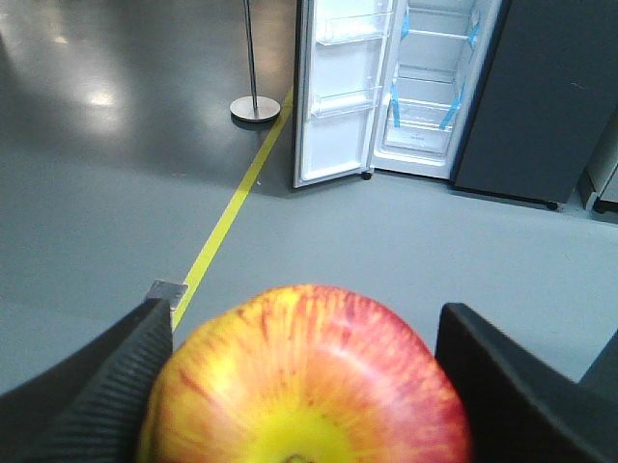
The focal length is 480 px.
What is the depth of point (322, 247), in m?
1.704
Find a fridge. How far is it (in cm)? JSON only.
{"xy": [389, 69], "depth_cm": 189.7}
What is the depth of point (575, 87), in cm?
175.9
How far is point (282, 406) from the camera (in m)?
0.096
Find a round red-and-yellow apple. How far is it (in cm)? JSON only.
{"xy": [310, 373], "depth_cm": 9.7}
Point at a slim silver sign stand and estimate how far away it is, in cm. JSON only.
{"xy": [254, 108], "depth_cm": 262.5}
